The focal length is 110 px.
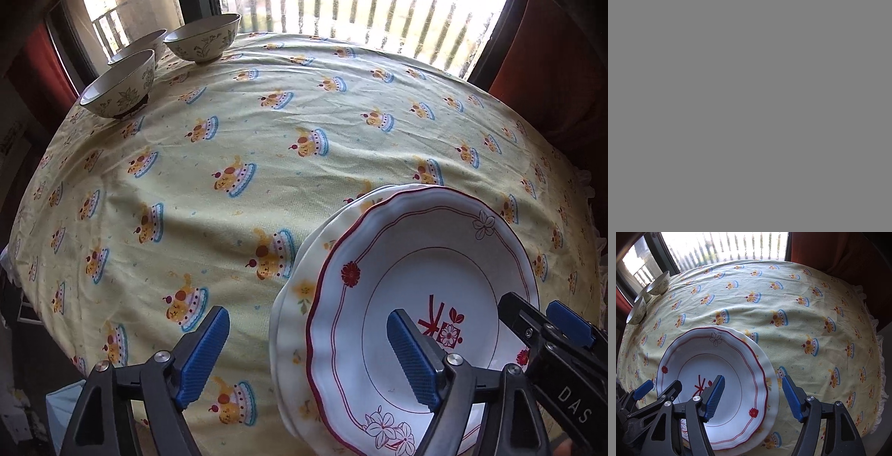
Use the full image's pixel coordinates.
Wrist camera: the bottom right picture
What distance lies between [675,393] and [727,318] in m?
0.168

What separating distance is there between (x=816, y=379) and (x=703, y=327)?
0.206 m

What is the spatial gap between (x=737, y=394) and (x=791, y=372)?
0.310 feet

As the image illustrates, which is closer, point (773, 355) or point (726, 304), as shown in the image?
point (773, 355)

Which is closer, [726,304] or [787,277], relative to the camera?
[726,304]

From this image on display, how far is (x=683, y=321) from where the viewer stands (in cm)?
21.3

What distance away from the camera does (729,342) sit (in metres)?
0.133

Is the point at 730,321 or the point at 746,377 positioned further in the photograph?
the point at 730,321

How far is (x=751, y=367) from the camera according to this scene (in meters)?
0.124

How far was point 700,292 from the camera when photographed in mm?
245

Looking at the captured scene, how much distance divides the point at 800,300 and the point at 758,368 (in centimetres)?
19.7

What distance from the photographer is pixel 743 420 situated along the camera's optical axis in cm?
11.0

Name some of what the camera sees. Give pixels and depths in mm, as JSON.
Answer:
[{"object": "yellow cake-print tablecloth", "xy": [805, 304], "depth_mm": 208}, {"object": "cream floral plate", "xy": [772, 383], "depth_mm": 124}, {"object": "red-trimmed white scalloped plate", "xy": [731, 387], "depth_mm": 135}]

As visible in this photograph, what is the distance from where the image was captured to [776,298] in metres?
0.219

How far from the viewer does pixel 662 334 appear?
0.684ft

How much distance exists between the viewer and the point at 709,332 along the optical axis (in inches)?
5.45

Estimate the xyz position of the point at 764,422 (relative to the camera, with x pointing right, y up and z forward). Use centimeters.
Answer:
(1.3, -8.9, 10.8)

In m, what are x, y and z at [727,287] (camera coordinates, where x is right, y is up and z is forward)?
(-0.067, 0.166, 0.242)
